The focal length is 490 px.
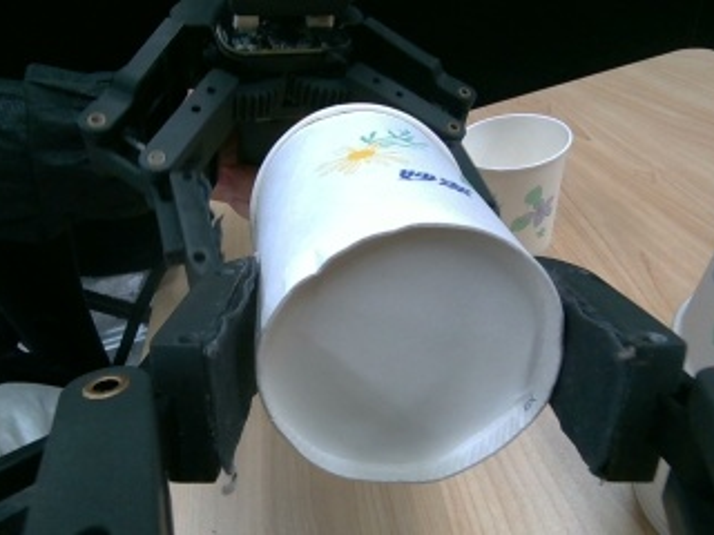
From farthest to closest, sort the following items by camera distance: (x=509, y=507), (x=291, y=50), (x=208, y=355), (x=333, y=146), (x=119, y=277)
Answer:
1. (x=119, y=277)
2. (x=509, y=507)
3. (x=291, y=50)
4. (x=333, y=146)
5. (x=208, y=355)

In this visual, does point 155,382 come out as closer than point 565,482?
Yes

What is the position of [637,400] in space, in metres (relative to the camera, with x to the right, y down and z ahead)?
(0.039, 0.019, 0.068)

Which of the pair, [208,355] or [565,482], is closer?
[208,355]

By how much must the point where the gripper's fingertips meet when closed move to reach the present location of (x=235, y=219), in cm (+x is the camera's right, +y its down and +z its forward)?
(-12.6, -5.3, 35.8)

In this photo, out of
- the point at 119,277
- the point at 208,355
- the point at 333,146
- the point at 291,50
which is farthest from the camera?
the point at 119,277

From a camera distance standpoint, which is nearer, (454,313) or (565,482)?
(454,313)

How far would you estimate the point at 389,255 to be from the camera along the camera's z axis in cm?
7.4

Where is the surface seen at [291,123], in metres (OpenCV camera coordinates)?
(-0.027, -0.059, 0.197)

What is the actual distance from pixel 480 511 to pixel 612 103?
423 mm

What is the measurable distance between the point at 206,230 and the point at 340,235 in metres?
0.071

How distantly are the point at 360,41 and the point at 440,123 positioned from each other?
0.152ft

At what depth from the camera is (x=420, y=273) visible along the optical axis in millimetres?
75

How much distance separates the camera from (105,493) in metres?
0.049

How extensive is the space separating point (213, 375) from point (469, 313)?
0.041 meters

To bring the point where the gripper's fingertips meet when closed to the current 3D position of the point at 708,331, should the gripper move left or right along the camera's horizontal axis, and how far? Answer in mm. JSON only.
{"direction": "right", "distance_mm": 92}

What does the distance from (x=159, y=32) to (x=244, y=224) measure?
301mm

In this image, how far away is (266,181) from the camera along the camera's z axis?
121mm

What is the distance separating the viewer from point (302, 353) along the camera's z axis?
7.9cm

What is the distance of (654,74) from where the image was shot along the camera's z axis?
50.2 centimetres

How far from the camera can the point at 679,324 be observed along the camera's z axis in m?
0.159

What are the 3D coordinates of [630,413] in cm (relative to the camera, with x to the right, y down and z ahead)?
(3.9, 2.1, 6.9)

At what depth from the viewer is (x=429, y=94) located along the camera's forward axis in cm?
18.8

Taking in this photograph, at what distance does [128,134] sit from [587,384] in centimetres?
14.3

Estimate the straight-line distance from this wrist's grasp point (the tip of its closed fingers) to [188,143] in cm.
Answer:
8.0

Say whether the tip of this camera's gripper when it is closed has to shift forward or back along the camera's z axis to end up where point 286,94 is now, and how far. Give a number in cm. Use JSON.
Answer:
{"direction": "forward", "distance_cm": 6.6}

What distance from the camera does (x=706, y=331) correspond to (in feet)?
0.454
